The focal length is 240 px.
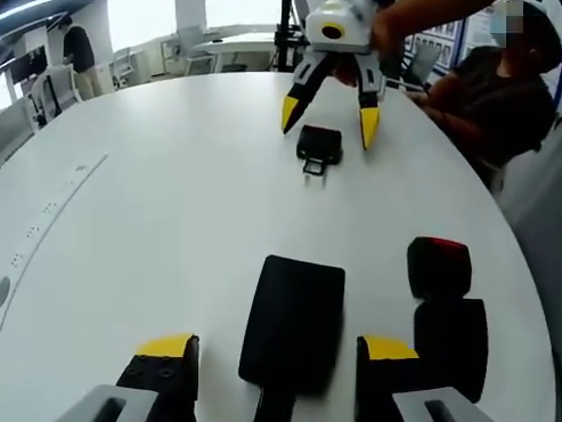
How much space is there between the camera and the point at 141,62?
3305 mm

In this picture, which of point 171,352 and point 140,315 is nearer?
point 171,352

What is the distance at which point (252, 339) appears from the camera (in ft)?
0.36

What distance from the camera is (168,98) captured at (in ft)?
1.50

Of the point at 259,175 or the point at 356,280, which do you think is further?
the point at 259,175

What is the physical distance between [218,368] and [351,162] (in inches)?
9.66

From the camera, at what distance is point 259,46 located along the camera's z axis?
149.8 cm

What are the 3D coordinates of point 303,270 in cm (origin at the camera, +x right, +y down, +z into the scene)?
(1.3, 3.4, 13.5)

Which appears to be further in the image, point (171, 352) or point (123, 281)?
point (123, 281)

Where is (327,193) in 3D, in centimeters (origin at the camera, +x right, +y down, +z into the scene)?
(4.5, -1.7, 22.9)

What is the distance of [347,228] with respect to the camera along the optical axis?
0.20 m

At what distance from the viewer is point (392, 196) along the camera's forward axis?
23.1cm

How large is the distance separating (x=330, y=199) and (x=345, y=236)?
0.05m

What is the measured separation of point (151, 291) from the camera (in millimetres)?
150

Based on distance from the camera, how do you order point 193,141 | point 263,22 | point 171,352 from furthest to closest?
point 263,22 > point 193,141 > point 171,352

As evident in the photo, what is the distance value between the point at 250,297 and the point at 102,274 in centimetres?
12.8

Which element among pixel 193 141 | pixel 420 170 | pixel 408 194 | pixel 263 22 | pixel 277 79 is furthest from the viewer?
pixel 263 22

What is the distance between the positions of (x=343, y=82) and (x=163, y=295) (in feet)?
1.12

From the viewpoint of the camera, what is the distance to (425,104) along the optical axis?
707 millimetres

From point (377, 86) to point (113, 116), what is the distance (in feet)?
1.70

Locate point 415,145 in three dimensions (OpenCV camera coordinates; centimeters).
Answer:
(20.6, -10.2, 32.0)

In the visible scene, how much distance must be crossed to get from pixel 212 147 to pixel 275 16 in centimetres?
406.1

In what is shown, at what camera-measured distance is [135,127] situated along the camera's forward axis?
0.35 m
